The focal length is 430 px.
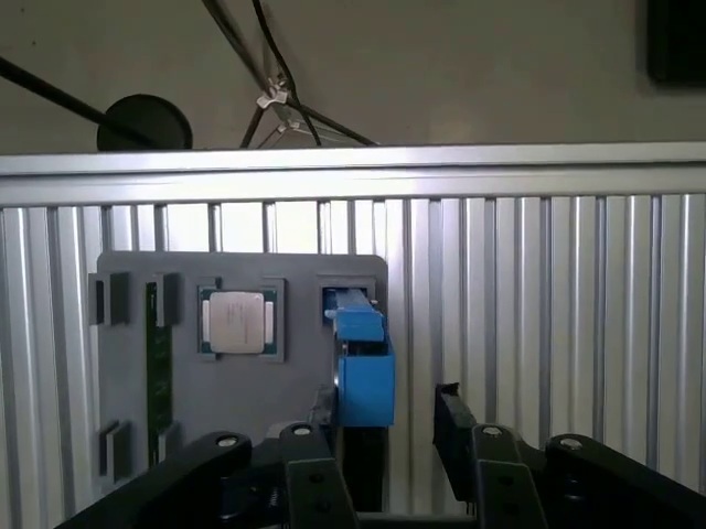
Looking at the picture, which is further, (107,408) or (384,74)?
(384,74)

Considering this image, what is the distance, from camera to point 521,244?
1.024ft

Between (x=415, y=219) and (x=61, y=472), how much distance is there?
0.324 m

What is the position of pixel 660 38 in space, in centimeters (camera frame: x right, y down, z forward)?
(77.5, -58.2, 108.8)

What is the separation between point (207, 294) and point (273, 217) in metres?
0.071

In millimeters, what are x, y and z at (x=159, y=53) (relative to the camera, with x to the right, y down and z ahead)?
(-517, -564, 1129)

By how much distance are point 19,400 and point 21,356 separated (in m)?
0.033

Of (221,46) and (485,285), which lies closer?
(485,285)

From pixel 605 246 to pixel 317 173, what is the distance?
0.710ft

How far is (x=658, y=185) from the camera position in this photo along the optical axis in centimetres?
31.0

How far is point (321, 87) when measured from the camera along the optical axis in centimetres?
112.4

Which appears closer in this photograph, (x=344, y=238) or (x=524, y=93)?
(x=344, y=238)

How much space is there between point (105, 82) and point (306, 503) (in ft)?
4.455

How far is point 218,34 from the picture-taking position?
1.124m

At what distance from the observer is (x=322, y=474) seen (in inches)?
3.20

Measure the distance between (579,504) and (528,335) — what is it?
0.767 ft

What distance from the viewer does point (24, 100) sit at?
114.8 cm

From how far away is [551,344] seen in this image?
1.032ft

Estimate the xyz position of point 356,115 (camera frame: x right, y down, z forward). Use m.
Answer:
(0.004, -0.397, 1.127)

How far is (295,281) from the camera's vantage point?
0.305 m

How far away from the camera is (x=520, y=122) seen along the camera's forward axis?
1.130m
